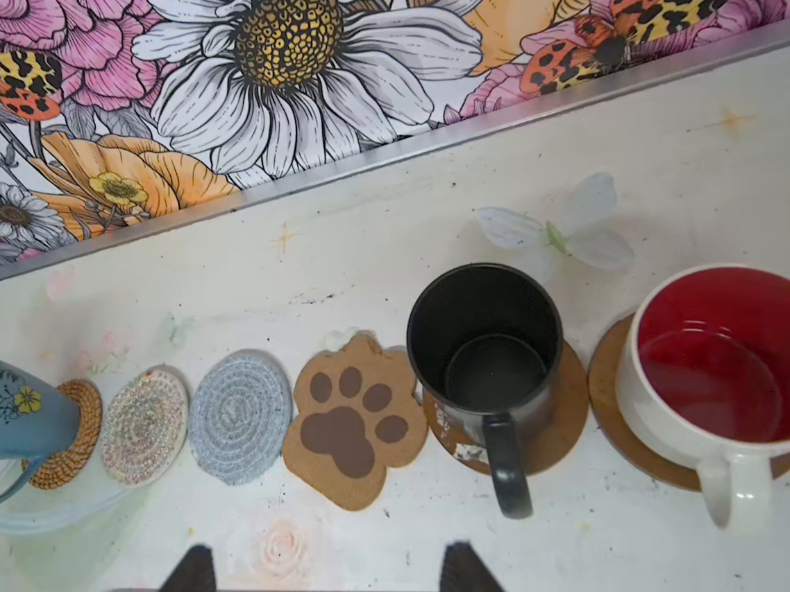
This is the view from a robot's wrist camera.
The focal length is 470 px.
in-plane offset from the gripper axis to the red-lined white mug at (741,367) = Right 24.4 cm, down 6.5 cm
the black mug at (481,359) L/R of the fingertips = Right
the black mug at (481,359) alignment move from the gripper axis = Right 11.4 cm, down 9.7 cm
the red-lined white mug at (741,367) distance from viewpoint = 27.0 cm
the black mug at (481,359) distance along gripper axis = 21.8 cm
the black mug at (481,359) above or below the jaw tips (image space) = Above
